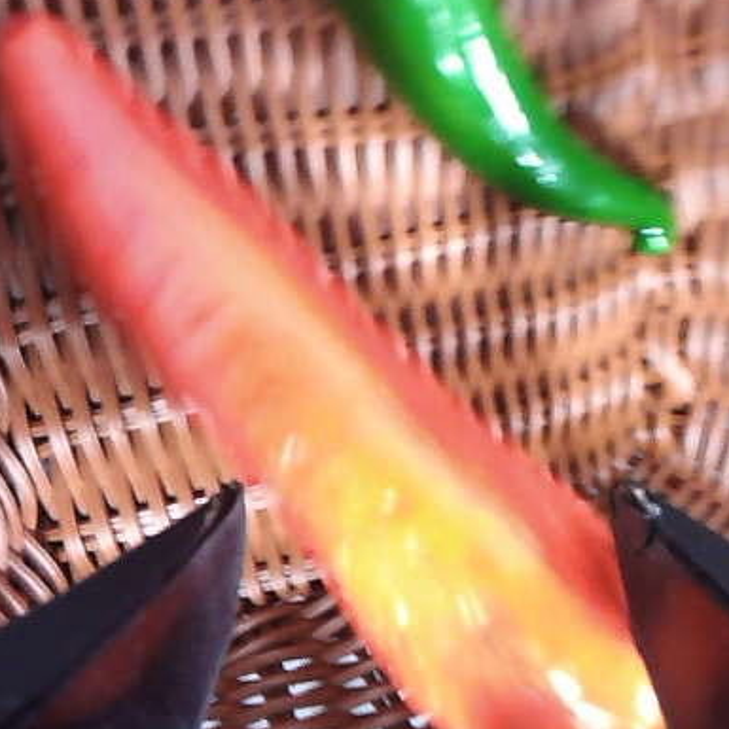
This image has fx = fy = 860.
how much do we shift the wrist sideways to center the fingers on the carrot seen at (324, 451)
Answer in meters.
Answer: left by 0.016 m
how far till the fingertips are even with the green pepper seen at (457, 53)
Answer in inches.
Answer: ~1.7 in
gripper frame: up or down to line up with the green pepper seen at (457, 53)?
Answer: up
